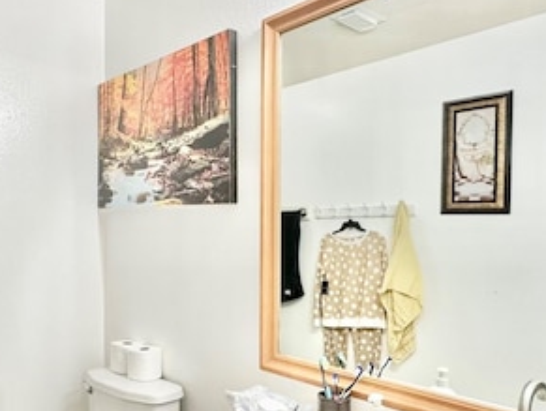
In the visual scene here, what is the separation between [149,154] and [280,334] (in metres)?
0.81

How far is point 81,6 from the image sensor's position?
1978 millimetres

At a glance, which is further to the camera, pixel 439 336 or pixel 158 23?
pixel 158 23

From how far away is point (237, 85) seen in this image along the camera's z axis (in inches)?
61.0

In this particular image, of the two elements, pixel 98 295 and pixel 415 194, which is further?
pixel 98 295

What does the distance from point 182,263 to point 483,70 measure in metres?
1.02

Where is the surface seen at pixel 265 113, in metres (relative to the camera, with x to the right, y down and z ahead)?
(-0.04, -0.26, 1.47)

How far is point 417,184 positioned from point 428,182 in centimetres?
2

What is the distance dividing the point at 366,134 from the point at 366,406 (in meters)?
0.66

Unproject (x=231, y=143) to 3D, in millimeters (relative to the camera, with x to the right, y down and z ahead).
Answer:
(-146, -188, 1535)

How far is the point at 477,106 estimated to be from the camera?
118 centimetres

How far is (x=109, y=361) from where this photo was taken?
1.90 metres

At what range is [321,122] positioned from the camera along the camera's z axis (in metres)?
1.40

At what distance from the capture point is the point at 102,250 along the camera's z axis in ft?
6.50

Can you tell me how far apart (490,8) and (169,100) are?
96 cm

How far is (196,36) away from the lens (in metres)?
1.68

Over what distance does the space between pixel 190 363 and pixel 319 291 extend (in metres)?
0.55

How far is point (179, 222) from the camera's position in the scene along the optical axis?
5.60 feet

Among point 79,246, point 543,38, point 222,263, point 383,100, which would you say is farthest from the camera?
point 79,246

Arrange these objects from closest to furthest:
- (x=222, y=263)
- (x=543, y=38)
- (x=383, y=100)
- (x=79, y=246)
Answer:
(x=543, y=38) → (x=383, y=100) → (x=222, y=263) → (x=79, y=246)

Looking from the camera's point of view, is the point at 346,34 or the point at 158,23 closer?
the point at 346,34

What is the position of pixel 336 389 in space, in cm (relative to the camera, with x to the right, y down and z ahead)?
(14, 46, 128)

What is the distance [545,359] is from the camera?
3.52ft
